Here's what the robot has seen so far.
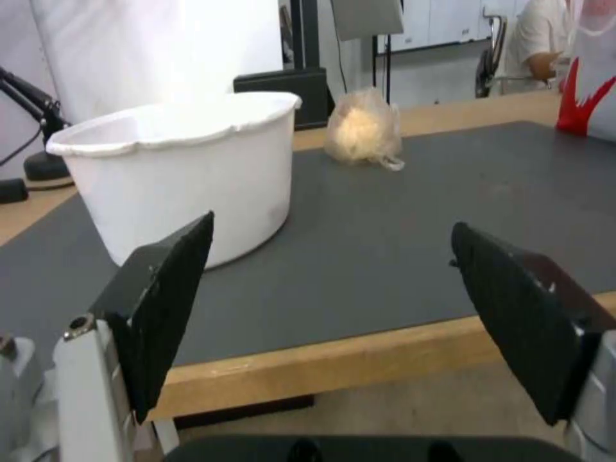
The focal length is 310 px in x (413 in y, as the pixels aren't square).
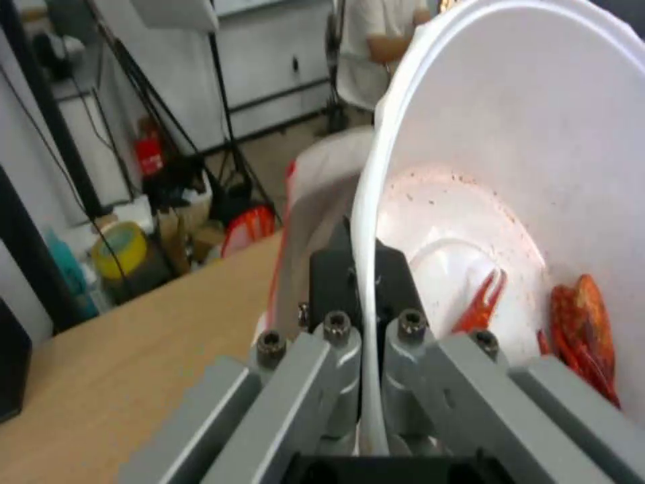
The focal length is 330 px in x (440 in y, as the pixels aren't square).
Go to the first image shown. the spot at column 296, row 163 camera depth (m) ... 0.507
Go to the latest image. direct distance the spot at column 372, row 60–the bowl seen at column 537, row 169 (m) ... 1.785
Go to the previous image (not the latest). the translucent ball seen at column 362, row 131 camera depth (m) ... 0.449
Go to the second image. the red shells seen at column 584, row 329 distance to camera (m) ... 0.198
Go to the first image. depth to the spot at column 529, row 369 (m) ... 0.083
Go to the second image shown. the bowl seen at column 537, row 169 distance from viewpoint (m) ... 0.215
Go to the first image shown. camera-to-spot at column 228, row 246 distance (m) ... 0.277
